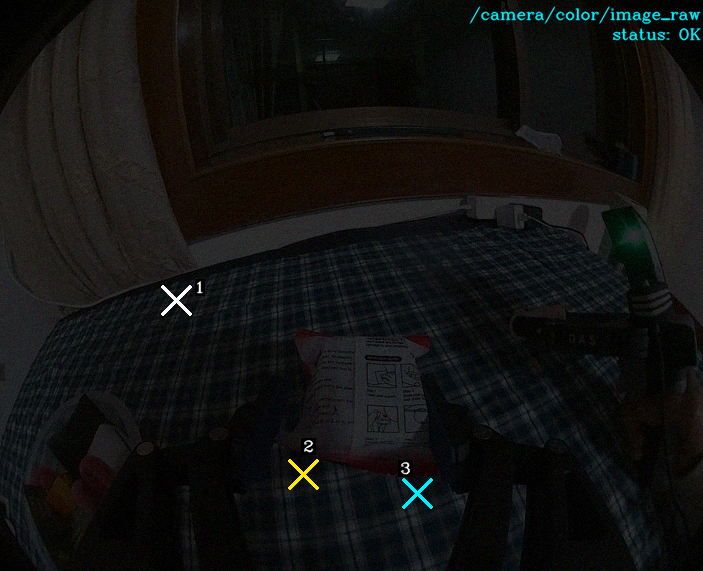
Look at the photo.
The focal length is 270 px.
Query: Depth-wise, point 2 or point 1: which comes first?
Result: point 2
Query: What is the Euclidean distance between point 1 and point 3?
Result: 39.3 centimetres
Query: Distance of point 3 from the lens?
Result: 14.2 centimetres
